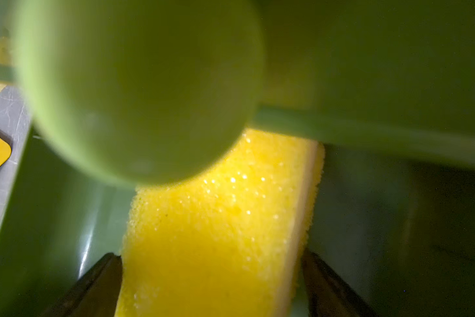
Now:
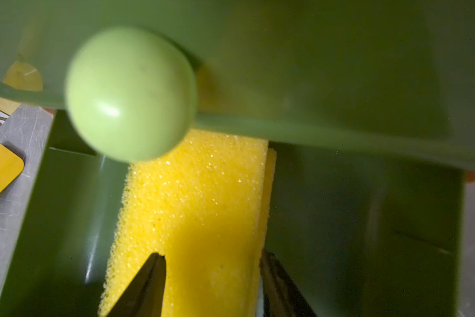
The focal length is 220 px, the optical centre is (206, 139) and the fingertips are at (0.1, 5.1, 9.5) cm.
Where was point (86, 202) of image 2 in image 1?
[78, 198]
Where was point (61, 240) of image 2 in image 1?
[48, 240]
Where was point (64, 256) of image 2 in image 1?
[52, 257]
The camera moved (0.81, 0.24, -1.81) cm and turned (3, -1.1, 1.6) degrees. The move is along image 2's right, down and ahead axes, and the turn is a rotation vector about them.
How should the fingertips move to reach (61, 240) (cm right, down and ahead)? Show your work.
In image 1: (48, 240)
Lens distortion: small
Corrected for the turn = (48, 240) rotated by (-3, 1.1, -1.6) degrees = (53, 257)
Disparity in y = 257 - 240 = 17 px
Pixels from centre = 257 - 139 = 118 px
Depth = (focal length × move down - pixels from centre × move ahead) / disparity = (220 × 0.24 - 118 × (-1.81)) / 17 = (52.8 - (-213.58)) / 17 = 266.38 / 17 = 15.7 cm
Right of the camera ≈ -10.4 cm
Down from the camera ≈ 6.7 cm
From the fingertips = (right, down, depth) - fingertips = (-10.4, 6.7, 15.7) - (0.1, 5.1, 9.5) = (-10.5, 1.6, 6.2) cm
Would the fingertips close on that exact spot? no
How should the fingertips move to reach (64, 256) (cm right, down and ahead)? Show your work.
In image 1: (52, 257)
Lens distortion: small
Corrected for the turn = (52, 257) rotated by (-3, 1.1, -1.6) degrees = (57, 275)
Disparity in y = 275 - 256 = 19 px
Pixels from centre = 275 - 139 = 136 px
Depth = (focal length × move down - pixels from centre × move ahead) / disparity = (220 × 0.24 - 136 × (-1.81)) / 19 = (52.8 - (-246.16)) / 19 = 298.96 / 19 = 15.7 cm
Right of the camera ≈ -10.2 cm
Down from the camera ≈ 7.8 cm
From the fingertips = (right, down, depth) - fingertips = (-10.2, 7.8, 15.7) - (0.1, 5.1, 9.5) = (-10.3, 2.7, 6.2) cm
Would the fingertips close on that exact spot? no
